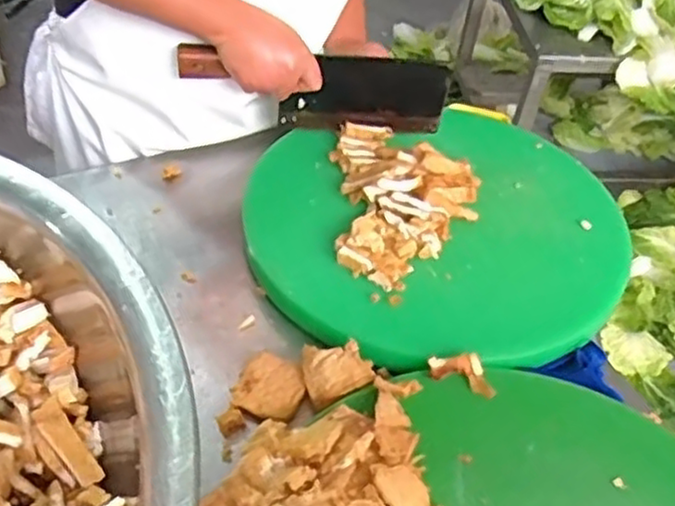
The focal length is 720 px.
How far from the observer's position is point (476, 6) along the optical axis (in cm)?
236.5

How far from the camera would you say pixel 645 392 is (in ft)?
5.692

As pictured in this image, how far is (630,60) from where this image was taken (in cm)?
168.1

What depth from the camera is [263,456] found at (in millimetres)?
535

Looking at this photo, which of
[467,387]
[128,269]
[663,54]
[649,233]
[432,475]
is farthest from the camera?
[649,233]

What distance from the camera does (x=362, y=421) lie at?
1.845ft

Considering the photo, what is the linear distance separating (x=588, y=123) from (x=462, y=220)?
1971 millimetres

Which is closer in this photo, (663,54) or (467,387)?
(467,387)

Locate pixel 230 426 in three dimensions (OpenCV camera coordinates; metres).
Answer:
(-0.090, 0.146, 0.603)

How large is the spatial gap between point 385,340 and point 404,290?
0.061 m

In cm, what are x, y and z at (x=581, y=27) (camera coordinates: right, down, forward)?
(59.5, -55.2, 175.3)

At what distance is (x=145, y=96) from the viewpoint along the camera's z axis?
2.688 ft

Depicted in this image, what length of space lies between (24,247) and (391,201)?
13.90 inches

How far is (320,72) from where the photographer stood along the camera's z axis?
77.4cm

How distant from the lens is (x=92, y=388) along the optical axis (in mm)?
545

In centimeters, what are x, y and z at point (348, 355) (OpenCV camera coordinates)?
(0.9, 8.8, 61.4)

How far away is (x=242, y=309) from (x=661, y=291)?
147.5 centimetres

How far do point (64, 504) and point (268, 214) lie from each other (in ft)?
1.130

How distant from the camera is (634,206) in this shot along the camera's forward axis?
2069 millimetres

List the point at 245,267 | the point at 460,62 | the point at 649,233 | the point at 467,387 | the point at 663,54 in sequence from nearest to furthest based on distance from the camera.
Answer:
the point at 467,387 < the point at 245,267 < the point at 663,54 < the point at 649,233 < the point at 460,62

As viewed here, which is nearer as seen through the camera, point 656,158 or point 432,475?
point 432,475

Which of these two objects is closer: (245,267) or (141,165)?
(245,267)

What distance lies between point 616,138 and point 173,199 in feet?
6.720
